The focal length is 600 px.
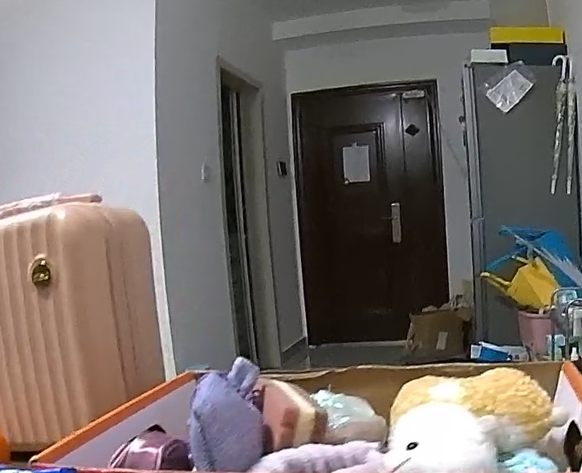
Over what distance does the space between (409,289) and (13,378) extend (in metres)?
4.402

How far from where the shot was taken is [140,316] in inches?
23.06

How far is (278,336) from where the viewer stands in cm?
415.2

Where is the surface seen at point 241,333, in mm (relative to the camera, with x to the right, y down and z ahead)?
(-321, 613, 3808)

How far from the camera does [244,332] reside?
3.862 metres

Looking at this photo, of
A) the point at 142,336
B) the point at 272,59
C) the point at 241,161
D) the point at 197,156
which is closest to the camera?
the point at 142,336

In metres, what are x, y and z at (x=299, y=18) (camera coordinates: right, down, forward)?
(0.007, -1.781, 4.640)

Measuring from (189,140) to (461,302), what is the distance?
8.226ft

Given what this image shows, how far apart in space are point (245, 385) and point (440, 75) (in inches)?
180.46

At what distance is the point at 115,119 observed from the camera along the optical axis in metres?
2.890

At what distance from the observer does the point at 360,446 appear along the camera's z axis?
1.090 ft

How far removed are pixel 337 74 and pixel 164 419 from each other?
4627 millimetres

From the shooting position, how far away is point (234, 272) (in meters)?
3.814

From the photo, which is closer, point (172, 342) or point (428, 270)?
point (172, 342)

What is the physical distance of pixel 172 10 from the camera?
3.028 metres

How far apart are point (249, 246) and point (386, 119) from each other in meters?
1.605

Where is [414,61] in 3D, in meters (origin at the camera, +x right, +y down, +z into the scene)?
(0.921, -1.449, 4.637)

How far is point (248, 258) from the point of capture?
13.177ft

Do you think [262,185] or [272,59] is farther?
[272,59]

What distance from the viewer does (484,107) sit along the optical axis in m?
2.858

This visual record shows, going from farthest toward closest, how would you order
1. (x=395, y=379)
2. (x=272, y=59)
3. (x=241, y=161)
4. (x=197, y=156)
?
(x=272, y=59), (x=241, y=161), (x=197, y=156), (x=395, y=379)

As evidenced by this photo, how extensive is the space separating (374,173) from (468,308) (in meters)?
1.333

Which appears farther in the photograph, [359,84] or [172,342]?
[359,84]
